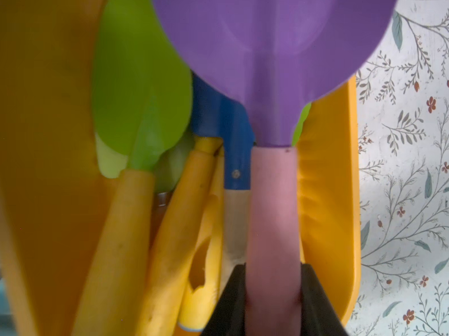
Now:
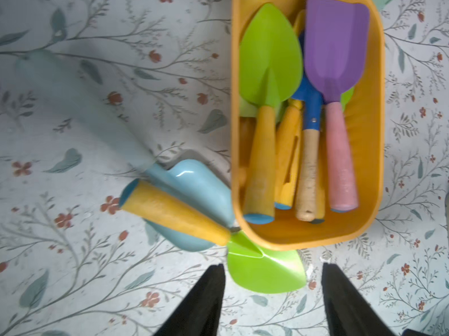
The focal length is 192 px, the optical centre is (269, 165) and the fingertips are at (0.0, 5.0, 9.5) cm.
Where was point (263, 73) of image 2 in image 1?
[131, 107]
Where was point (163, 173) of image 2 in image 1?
out of view
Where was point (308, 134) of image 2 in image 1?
[228, 200]
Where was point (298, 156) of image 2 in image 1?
[219, 234]
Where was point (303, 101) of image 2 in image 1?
[218, 139]
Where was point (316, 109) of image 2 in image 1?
[240, 154]
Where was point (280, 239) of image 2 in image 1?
out of view
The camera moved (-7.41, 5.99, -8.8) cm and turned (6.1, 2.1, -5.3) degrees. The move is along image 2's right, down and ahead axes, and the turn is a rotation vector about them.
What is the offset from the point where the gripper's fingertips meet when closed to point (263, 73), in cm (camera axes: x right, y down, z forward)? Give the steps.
Same point in image 1: (131, 107)
Lens distortion: small
With the camera's turn undone = (131, 107) rotated by (-6.1, -2.1, 5.3) degrees = (129, 115)
Disparity in x = 129 − 263 = -134 px
Pixels from centre = 129 − 269 = -140 px
Depth = (focal length × move right − pixels from centre × move ahead) ÷ disparity = (192 × (-7.41) − (-140) × (-8.8)) ÷ (-134) = (-1422.72 − 1232) ÷ (-134) = -2654.72 ÷ (-134) = 19.8 cm
Right of the camera ≈ -0.7 cm
Down from the camera ≈ -9.0 cm
From the fingertips = (right, down, depth) − fingertips = (-0.7, -9.0, 19.8) − (0.0, 5.0, 9.5) = (-0.7, -14.0, 10.3) cm
If I closed now, would that point be between the fingertips? no
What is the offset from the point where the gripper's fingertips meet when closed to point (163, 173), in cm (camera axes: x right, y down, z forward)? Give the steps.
Same point in image 1: out of view, so can't triangulate
Depth by eye ≈ 18.1 cm
Right of the camera = (x − centre x) × depth ÷ focal length = (163 − 269) × 18.1 ÷ 192 = -10.0 cm
Down from the camera = (y − centre y) × depth ÷ focal length = (173 − 165) × 18.1 ÷ 192 = 0.8 cm
From the fingertips = (right, down, depth) − fingertips = (-10.0, 0.8, 18.1) − (0.0, 5.0, 9.5) = (-10.0, -4.2, 8.6) cm
If I closed now, would that point be between the fingertips? no
